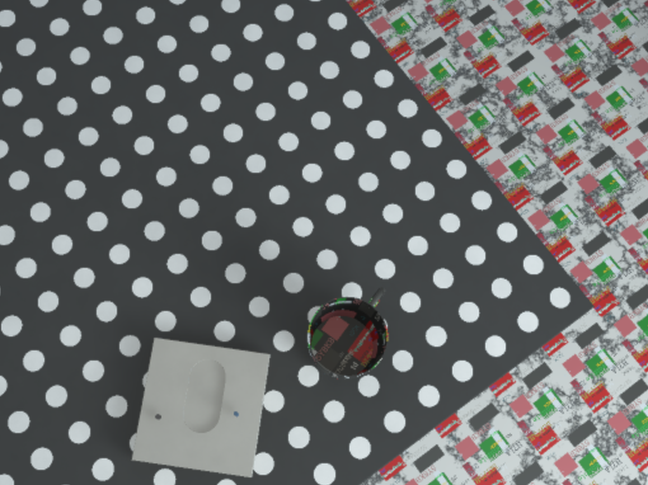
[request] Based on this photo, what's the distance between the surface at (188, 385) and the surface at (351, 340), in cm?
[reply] 22.3 cm
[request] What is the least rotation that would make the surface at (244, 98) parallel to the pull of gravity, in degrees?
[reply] 90 deg
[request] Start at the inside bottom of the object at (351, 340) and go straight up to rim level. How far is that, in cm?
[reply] 9.8 cm
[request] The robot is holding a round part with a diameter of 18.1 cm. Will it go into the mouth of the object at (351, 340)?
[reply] no
